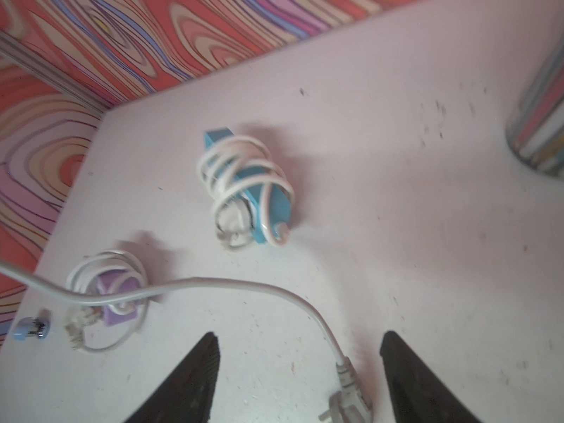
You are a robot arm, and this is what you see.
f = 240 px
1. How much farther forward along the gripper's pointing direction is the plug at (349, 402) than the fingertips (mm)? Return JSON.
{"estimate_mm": 45}
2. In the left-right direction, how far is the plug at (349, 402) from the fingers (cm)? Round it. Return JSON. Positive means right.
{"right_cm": 4}
